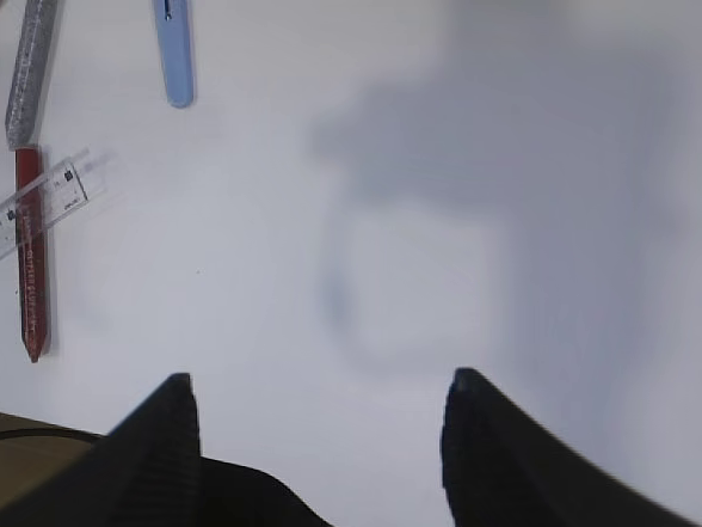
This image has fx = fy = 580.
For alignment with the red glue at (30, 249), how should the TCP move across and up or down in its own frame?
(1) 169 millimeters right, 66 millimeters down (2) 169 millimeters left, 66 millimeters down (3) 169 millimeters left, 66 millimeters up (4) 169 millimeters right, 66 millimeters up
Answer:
(2) 169 millimeters left, 66 millimeters down
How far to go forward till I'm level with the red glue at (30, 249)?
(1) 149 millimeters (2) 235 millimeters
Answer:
(2) 235 millimeters
